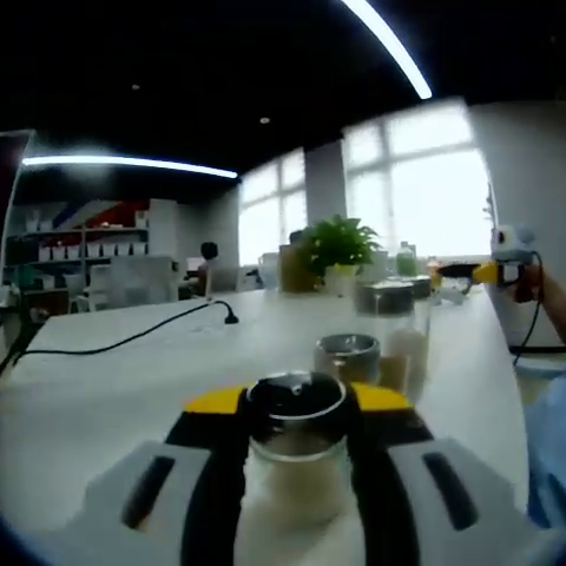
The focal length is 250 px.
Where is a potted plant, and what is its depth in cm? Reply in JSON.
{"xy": [335, 247], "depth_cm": 109.5}
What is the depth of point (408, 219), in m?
2.44
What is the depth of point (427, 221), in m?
2.29
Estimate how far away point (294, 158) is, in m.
3.51
